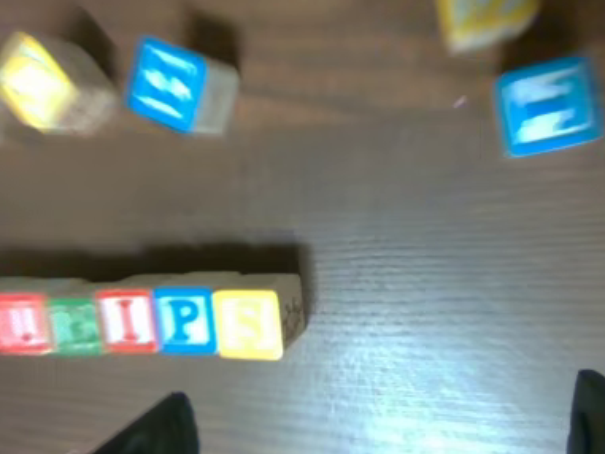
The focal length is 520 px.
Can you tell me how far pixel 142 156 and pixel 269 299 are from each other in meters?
0.103

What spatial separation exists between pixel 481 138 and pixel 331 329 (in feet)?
0.368

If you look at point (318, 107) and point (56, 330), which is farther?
point (56, 330)

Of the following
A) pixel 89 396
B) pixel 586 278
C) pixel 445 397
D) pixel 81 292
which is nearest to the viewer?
pixel 586 278

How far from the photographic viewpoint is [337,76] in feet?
0.750

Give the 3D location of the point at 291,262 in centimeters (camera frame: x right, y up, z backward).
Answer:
(-0.4, -1.7, -24.9)

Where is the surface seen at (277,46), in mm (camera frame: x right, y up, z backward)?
(-10, 81, -236)

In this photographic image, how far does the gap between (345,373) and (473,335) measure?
6.5 cm

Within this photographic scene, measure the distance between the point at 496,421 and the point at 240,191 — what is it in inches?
6.34

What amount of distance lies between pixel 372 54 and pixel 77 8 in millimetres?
150

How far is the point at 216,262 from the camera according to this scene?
0.263 metres

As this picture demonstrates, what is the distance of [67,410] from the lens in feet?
1.018

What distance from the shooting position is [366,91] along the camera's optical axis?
0.225 metres

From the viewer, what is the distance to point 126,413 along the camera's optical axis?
11.67 inches

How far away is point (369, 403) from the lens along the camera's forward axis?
9.69 inches

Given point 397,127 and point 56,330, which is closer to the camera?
point 397,127

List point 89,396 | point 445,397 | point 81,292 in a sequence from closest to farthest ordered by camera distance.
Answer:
point 445,397
point 81,292
point 89,396

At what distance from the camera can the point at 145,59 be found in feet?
0.738

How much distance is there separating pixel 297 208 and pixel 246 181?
1.10 inches

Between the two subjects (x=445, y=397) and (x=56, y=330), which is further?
(x=56, y=330)

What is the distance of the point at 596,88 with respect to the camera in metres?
0.193

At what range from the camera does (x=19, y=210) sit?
0.980 feet

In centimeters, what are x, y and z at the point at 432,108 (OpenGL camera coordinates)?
(5.6, 5.1, -21.6)
